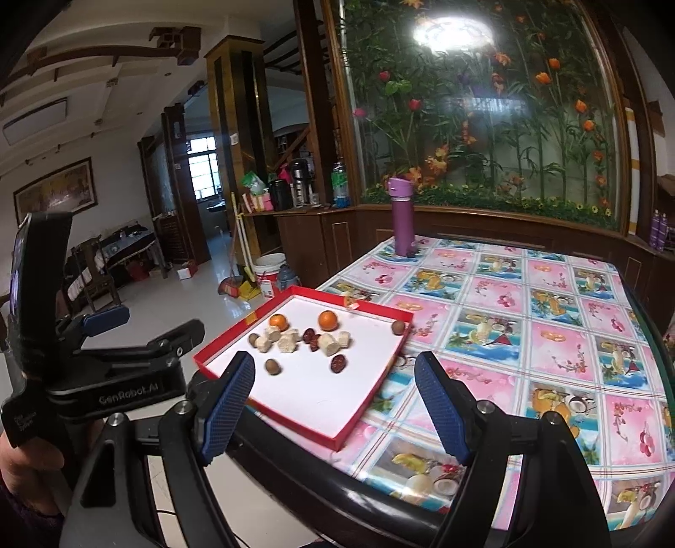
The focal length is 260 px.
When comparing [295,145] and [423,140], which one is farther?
[295,145]

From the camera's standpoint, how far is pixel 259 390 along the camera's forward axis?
32.1 centimetres

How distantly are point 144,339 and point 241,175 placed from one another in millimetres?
1687

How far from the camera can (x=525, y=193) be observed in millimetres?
1096

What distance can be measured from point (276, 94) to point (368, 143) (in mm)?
3559

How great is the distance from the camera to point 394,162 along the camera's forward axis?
1.46 m

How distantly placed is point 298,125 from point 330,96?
418.1cm

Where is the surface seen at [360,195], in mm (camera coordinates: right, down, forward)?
(176, -597, 1664)

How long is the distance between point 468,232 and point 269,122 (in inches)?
77.86

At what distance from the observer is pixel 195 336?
16.5 cm

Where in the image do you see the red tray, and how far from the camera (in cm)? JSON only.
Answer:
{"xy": [323, 400], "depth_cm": 30.0}

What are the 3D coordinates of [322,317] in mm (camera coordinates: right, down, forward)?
(-20, 53, 423)

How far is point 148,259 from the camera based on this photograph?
342.0 cm

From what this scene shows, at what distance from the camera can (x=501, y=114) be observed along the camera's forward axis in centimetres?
96.8

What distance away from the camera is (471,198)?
1.30m

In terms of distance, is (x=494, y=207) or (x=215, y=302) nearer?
(x=494, y=207)

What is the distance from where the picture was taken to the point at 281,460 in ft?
0.76

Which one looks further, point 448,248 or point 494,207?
point 494,207
